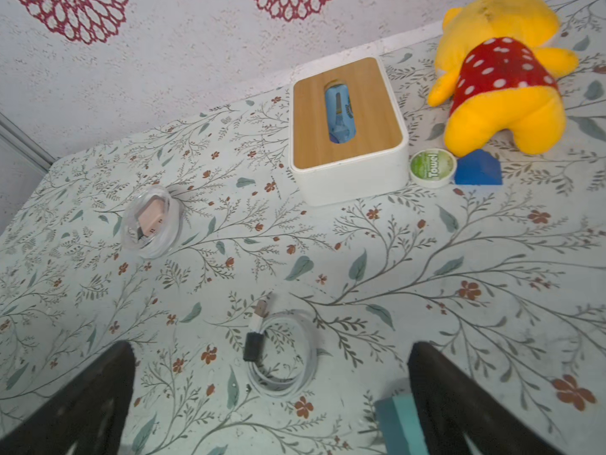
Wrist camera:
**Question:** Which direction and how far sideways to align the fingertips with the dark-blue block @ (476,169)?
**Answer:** 20.4 centimetres to the right

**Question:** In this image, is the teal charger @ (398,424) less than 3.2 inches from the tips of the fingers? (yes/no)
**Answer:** no

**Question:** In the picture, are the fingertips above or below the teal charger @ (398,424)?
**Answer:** above

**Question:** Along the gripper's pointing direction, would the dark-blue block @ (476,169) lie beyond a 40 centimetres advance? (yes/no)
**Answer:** no

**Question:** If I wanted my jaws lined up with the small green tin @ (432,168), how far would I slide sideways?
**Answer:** 17.1 centimetres to the right

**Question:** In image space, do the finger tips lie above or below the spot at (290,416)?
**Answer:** above

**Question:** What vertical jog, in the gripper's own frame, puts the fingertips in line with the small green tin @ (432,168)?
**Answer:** 2.2 centimetres down

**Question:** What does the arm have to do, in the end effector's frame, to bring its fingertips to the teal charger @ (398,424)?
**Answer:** 8.1 centimetres to the right, 11.8 centimetres down, 4.3 centimetres forward

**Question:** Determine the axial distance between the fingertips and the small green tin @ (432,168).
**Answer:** approx. 22.7 centimetres

